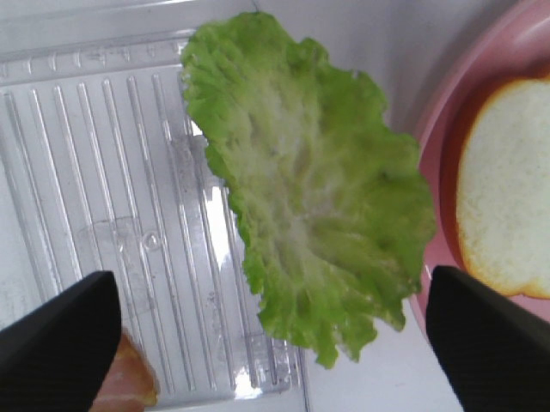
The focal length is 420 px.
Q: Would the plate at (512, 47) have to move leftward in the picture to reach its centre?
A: Yes.
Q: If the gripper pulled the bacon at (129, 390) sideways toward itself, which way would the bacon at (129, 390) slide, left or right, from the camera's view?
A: Right.
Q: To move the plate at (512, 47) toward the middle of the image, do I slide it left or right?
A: Left.
